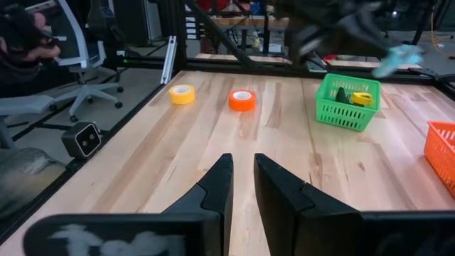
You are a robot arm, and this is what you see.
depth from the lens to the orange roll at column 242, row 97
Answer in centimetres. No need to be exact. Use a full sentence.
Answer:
The orange roll at column 242, row 97 sits 54 centimetres from the camera.
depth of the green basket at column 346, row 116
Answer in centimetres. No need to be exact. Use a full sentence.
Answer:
The green basket at column 346, row 116 sits 44 centimetres from the camera.
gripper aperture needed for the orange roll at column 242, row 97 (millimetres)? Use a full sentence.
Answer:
The true width of the orange roll at column 242, row 97 is 59 millimetres.
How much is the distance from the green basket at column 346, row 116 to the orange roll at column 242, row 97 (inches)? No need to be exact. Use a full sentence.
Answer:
Measured in 3D, the distance from the green basket at column 346, row 116 to the orange roll at column 242, row 97 is 9 inches.
